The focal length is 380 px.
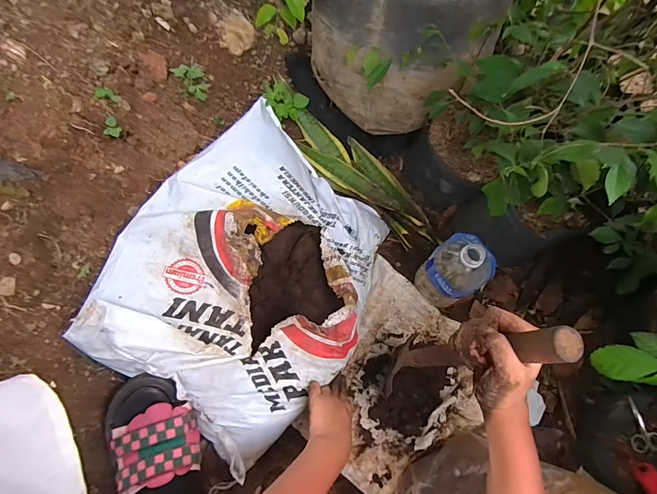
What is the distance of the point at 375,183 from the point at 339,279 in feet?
0.81

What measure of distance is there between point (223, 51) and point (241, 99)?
0.310 feet

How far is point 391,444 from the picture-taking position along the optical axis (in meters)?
0.58

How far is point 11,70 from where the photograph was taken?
0.53 m

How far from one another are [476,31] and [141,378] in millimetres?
690

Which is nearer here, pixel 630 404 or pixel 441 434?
pixel 630 404

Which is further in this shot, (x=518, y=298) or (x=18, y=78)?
(x=518, y=298)

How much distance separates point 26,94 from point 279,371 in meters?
0.52

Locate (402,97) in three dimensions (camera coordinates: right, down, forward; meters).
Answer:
(0.124, -0.246, 0.628)

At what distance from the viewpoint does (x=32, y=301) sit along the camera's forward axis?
52.8 cm

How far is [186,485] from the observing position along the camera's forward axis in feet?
1.81

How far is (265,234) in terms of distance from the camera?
1.803 feet

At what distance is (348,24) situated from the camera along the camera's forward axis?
56.2 cm

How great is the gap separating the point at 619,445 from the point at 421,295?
334 mm

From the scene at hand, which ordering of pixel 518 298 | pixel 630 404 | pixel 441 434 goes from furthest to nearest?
1. pixel 518 298
2. pixel 441 434
3. pixel 630 404

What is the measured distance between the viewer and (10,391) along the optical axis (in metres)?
0.34

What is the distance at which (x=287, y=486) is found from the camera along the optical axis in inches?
15.52

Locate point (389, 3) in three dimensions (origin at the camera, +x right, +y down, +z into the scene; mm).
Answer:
(83, -329, 518)

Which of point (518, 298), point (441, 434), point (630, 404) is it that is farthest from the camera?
point (518, 298)

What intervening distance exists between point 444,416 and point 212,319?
397 mm

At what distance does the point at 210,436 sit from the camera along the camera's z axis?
55.1cm

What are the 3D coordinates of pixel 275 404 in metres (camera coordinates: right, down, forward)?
(-0.080, 0.236, 0.561)

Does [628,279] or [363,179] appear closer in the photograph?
[628,279]
